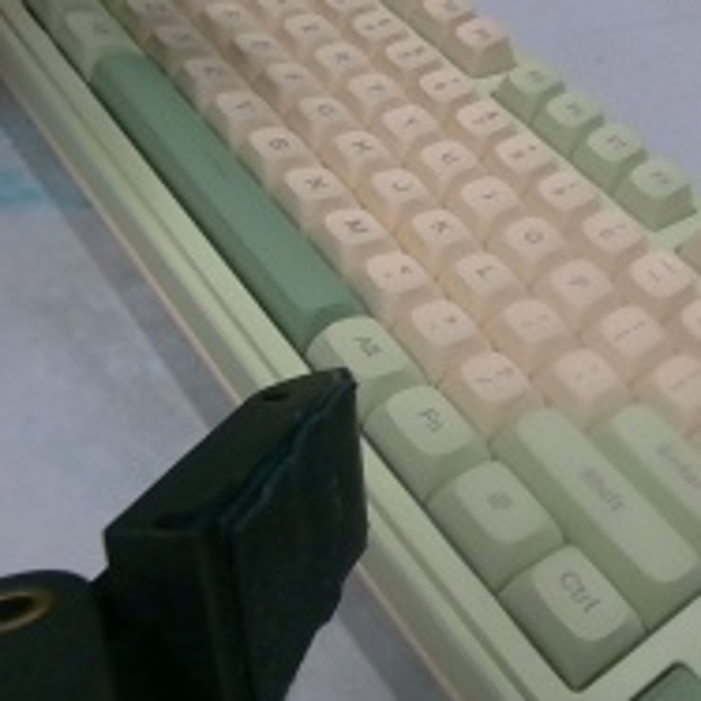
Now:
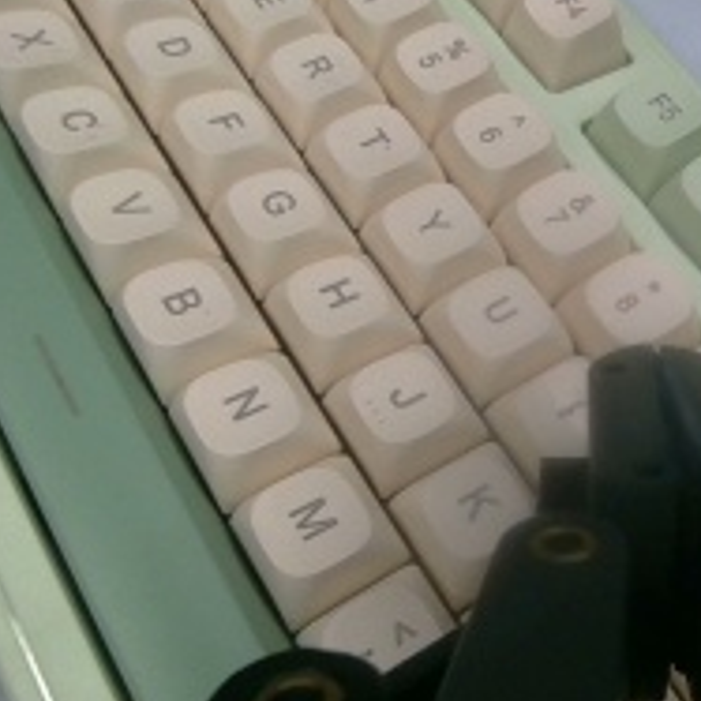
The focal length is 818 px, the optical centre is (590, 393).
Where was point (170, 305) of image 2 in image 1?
[273, 145]
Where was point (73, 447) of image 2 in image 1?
[228, 194]
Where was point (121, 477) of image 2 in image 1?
[254, 207]
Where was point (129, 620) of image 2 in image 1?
[264, 257]
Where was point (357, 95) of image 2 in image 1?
[364, 69]
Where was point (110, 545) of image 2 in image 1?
[252, 230]
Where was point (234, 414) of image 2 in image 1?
[311, 186]
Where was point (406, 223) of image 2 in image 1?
[396, 121]
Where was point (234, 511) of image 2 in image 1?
[312, 228]
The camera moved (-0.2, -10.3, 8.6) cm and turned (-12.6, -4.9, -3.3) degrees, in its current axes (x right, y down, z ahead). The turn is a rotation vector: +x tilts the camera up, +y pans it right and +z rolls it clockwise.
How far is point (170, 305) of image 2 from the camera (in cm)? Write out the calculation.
In image 1: (273, 145)
Lens distortion: small
Without the rotation = (273, 145) rotated by (12.6, 4.9, 3.3) degrees = (345, -76)
Disparity in y = -76 − 305 = -381 px
Pixels from centre = -76 − 393 = -469 px
Depth = (focal length × move down − pixels from centre × move ahead) ÷ disparity = (818 × (-10.3) − (-469) × 8.6) ÷ (-381) = (-8425.4 − (-4033.4)) ÷ (-381) = -4392 ÷ (-381) = 11.5 cm
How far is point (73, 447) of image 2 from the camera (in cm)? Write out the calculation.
In image 1: (228, 194)
Lens distortion: small
Without the rotation = (228, 194) rotated by (12.6, 4.9, 3.3) degrees = (300, -20)
Disparity in y = -20 − 447 = -467 px
Pixels from centre = -20 − 393 = -413 px
Depth = (focal length × move down − pixels from centre × move ahead) ÷ disparity = (818 × (-10.3) − (-413) × 8.6) ÷ (-467) = (-8425.4 − (-3551.8)) ÷ (-467) = -4873.6 ÷ (-467) = 10.4 cm
